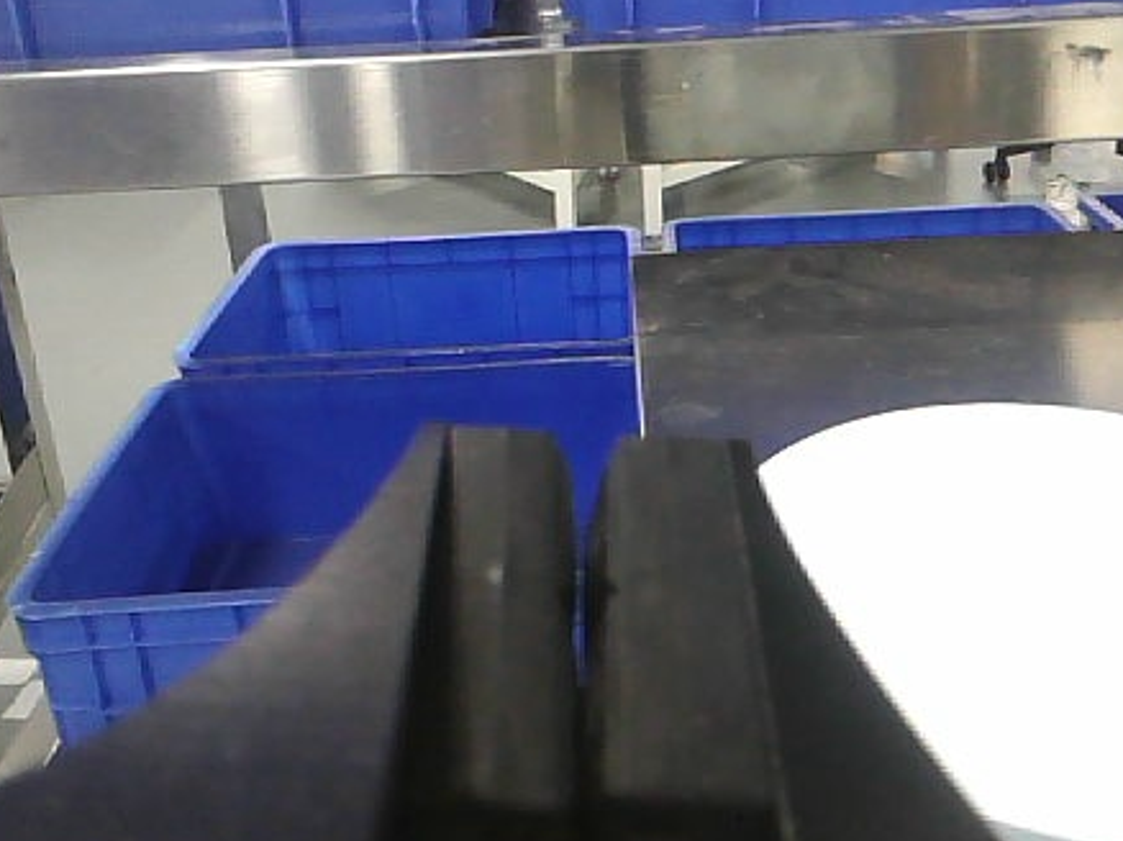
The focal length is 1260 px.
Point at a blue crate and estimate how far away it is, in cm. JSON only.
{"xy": [234, 478], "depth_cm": 118.3}
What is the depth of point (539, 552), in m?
0.099
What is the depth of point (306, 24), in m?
0.652
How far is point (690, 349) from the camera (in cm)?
51.9
